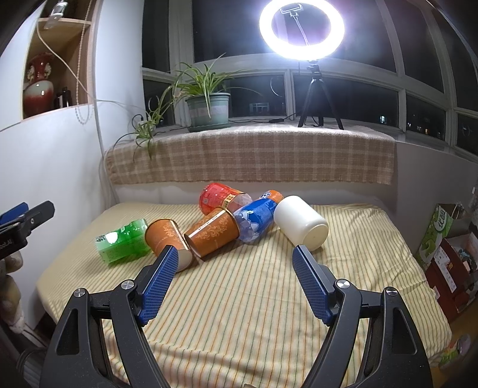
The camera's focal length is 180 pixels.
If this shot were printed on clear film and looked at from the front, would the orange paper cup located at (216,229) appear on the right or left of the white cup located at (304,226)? Left.
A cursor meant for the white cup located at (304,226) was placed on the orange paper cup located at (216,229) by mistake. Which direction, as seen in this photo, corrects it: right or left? Right.
